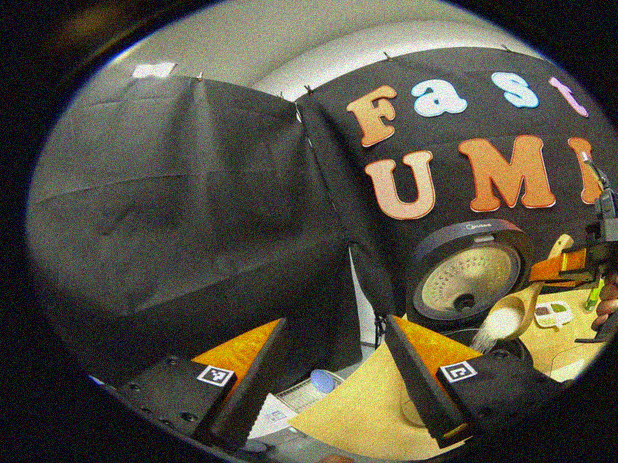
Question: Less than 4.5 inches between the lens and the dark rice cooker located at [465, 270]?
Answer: nope

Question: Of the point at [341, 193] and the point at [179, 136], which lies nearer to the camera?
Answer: point at [179, 136]

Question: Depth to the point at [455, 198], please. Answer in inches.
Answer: 25.8

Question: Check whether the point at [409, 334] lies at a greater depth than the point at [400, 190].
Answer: nope

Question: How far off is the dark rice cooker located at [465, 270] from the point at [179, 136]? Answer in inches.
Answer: 35.0

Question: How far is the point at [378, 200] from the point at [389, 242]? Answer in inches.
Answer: 10.4

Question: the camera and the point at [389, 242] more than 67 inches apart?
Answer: nope

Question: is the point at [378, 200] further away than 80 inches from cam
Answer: nope

